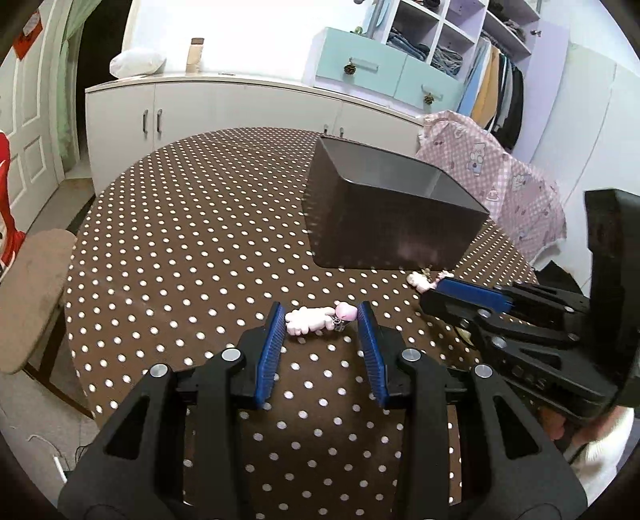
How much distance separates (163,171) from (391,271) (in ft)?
0.837

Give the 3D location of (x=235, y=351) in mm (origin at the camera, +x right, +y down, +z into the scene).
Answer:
(-30, 36, 78)

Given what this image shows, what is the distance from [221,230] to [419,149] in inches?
42.48

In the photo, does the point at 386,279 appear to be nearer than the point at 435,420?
No

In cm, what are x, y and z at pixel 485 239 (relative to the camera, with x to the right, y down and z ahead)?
(23.2, -1.0, 29.5)

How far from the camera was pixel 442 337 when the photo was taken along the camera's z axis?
150mm

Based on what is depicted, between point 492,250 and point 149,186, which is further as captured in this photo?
point 492,250

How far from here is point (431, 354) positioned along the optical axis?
0.137m

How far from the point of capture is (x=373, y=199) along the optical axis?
145 mm

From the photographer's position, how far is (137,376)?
0.081 metres

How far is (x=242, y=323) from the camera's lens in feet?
0.410

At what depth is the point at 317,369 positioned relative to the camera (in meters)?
0.116

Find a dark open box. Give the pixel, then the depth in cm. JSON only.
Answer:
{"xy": [384, 216], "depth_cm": 15.5}

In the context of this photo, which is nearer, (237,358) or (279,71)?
(237,358)

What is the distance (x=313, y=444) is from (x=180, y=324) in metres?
0.090

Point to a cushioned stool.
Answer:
(32,296)

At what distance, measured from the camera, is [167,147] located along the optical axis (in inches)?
10.76

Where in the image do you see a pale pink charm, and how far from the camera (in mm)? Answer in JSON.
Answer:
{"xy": [307, 320], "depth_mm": 123}

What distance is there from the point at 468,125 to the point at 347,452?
1.272 m

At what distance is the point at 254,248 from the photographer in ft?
0.566
